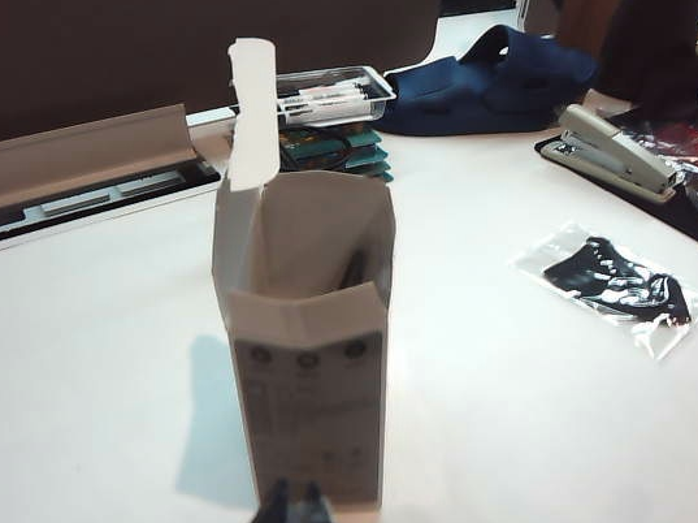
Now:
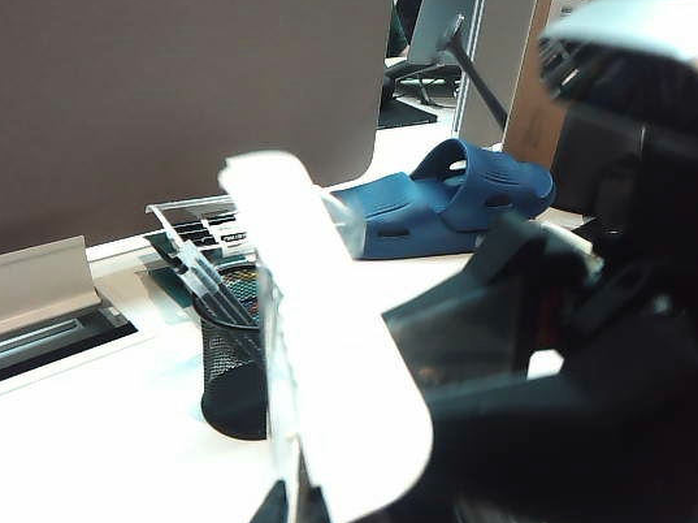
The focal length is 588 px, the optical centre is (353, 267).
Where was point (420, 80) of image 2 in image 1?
out of view
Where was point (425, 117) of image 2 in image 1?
[503, 3]
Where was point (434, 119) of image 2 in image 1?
[512, 4]
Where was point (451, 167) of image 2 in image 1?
[501, 52]
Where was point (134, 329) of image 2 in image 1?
[219, 178]
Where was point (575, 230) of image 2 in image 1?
[610, 117]
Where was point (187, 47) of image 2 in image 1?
out of view
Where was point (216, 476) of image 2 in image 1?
hidden
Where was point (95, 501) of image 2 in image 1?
[189, 282]
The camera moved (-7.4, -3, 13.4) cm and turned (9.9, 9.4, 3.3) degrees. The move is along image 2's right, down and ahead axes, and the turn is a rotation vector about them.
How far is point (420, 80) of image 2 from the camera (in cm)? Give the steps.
In image 1: out of view, so can't triangulate
Depth ≈ 136.2 cm
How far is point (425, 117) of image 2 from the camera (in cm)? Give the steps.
In image 1: (503, 3)
Lens distortion: small
Without the rotation = (503, 3) rotated by (-9.9, -9.4, -3.3) degrees = (386, 118)
Disparity in x = 386 − 425 = -39 px
Pixels from centre = 386 − 353 = 33 px
Depth = (focal length × move right − pixels from centre × move ahead) / disparity = (588 × (-7.4) − 33 × 13.4) / (-39) = (-4351.2 − 442.2) / (-39) = -4793.4 / (-39) = 122.9 cm
